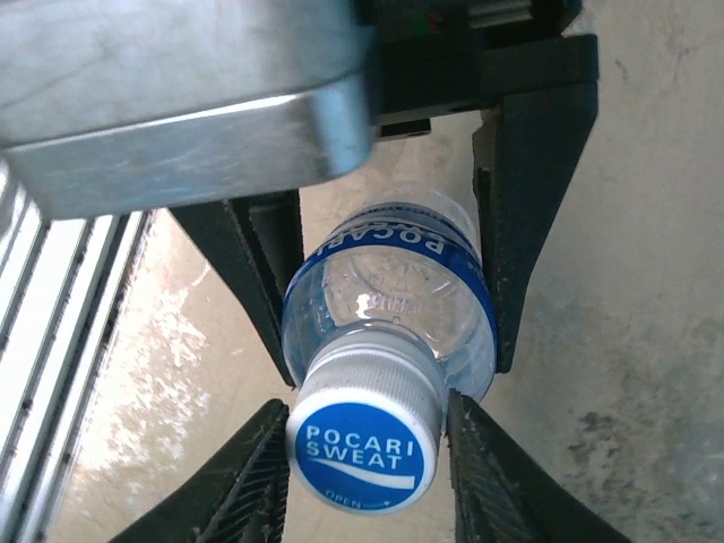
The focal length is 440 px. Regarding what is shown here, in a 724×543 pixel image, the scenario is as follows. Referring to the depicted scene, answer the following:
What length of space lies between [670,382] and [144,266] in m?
0.448

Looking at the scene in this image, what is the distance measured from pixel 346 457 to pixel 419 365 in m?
0.023

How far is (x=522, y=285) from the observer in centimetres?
11.3

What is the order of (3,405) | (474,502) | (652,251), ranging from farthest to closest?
(652,251), (3,405), (474,502)

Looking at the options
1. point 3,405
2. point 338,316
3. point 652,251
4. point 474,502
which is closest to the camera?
point 474,502

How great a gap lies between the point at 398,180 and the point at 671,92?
0.294m

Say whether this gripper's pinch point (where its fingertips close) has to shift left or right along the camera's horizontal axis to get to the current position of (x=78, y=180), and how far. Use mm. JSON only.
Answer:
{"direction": "left", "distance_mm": 31}

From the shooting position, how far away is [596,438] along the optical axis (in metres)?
0.366

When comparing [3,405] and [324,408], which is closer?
[324,408]

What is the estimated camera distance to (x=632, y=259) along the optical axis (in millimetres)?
395

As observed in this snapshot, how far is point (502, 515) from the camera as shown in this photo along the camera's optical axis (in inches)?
2.08

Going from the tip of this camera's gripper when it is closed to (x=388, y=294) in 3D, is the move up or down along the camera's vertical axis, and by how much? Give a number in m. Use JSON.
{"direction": "up", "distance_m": 0.026}

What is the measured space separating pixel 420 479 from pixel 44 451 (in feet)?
1.108

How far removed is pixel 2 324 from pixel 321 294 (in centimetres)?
31.5

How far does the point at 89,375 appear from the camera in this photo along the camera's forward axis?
31.7 centimetres

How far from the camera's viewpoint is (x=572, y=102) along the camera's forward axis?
0.288 feet

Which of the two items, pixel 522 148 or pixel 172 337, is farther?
pixel 172 337

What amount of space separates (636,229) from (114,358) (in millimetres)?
449

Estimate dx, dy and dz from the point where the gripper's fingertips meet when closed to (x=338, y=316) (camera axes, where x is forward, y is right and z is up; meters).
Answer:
(0.021, -0.008, 0.020)

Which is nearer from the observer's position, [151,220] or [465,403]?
[465,403]

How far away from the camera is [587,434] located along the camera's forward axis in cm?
36.5

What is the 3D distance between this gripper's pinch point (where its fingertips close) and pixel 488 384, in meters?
0.040

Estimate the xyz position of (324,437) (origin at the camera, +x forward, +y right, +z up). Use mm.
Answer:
(82, -7, -31)

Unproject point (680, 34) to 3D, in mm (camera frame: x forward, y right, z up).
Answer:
(440, 319, 235)

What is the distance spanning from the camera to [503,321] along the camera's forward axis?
0.119m

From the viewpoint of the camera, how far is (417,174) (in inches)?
14.80

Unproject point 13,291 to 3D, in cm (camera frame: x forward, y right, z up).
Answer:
(31.7, -25.3, -1.6)
